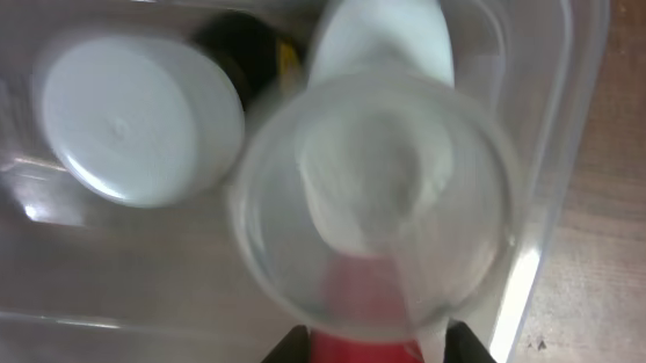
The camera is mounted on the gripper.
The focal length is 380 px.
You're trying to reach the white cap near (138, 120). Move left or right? Left, that's it.
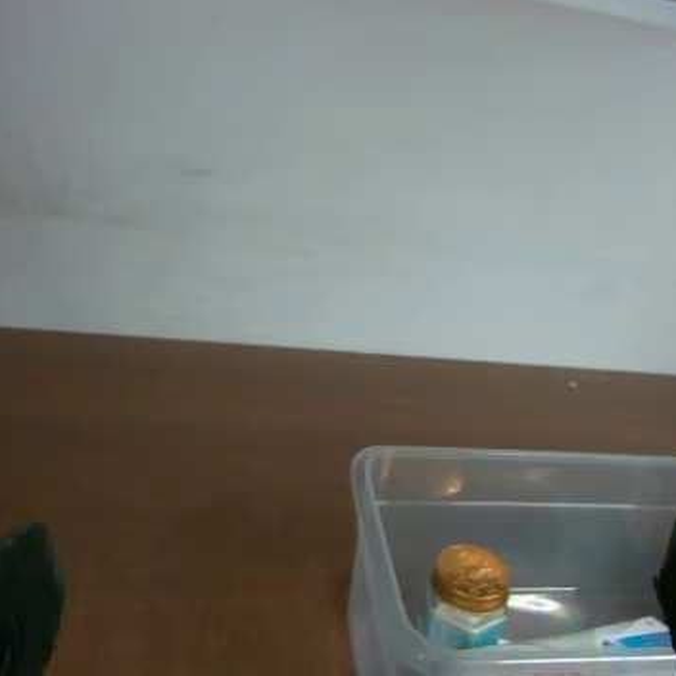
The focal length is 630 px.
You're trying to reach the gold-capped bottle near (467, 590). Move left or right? Right, that's it.
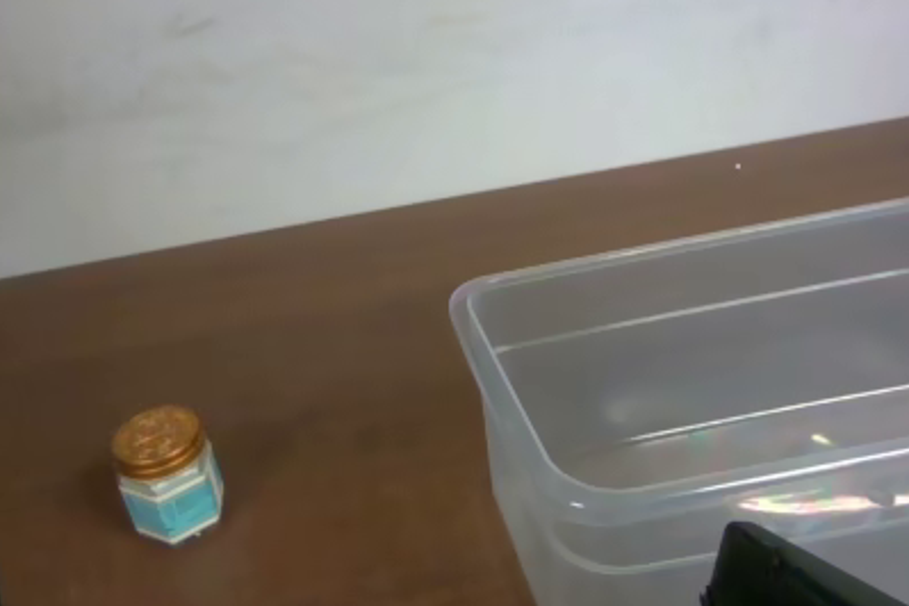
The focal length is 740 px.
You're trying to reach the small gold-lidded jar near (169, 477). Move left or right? Left, that's it.
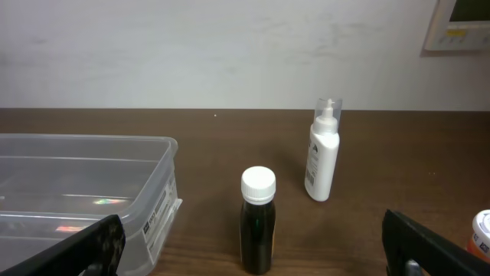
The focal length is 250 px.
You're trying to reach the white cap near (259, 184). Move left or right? Right, that's it.
